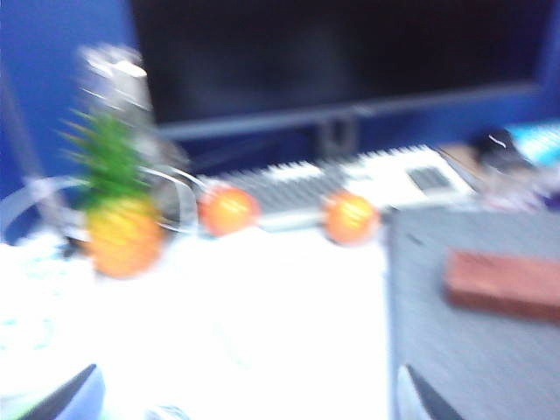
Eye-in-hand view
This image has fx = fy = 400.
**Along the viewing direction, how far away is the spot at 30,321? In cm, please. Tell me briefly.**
Around 44.2cm.

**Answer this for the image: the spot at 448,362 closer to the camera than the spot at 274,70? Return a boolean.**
True

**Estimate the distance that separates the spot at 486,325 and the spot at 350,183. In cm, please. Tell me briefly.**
Around 32.1cm, point to point.

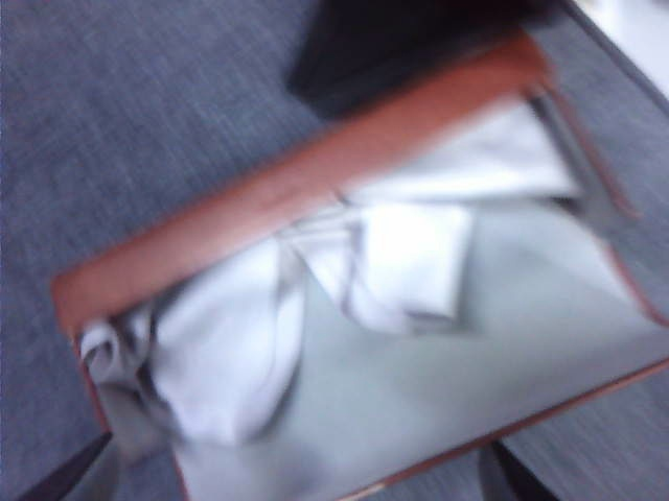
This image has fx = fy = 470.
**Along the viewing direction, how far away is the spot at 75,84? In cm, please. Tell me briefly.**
Around 18.3cm.

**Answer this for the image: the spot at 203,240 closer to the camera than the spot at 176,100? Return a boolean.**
True

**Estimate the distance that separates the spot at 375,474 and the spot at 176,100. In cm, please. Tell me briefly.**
Around 14.8cm, point to point.

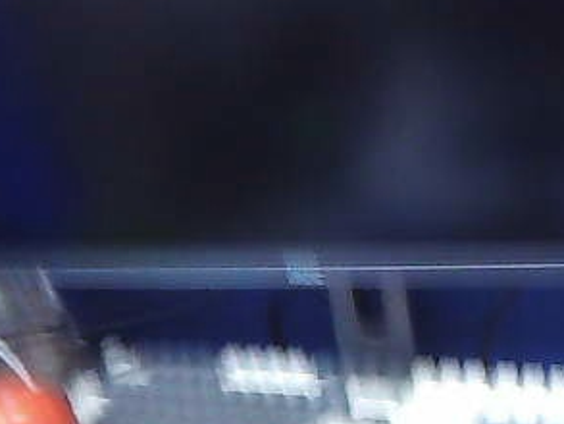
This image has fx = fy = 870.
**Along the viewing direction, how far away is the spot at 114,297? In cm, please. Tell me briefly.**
Around 83.3cm.

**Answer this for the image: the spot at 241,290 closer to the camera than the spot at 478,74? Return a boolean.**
False

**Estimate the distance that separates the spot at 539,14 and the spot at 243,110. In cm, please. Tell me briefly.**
Around 18.7cm, point to point.

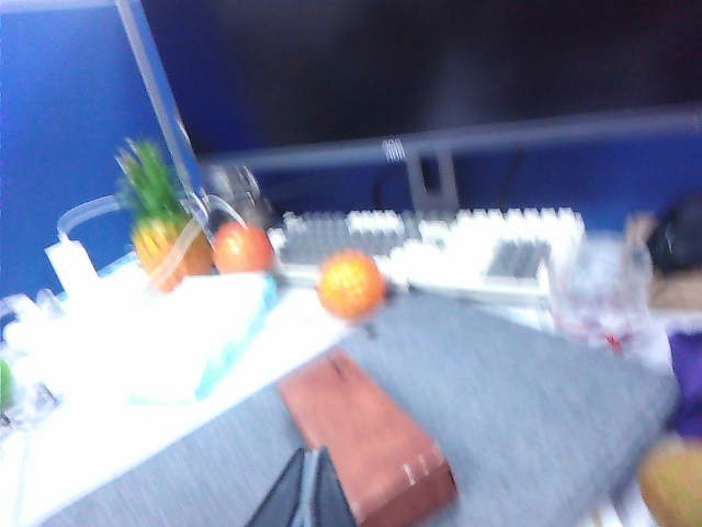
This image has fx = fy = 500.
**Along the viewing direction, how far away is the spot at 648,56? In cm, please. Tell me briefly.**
Around 41.6cm.

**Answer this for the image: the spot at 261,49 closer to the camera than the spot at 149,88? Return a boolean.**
True

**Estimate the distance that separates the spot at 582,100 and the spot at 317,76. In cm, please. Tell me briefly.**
Around 27.6cm, point to point.

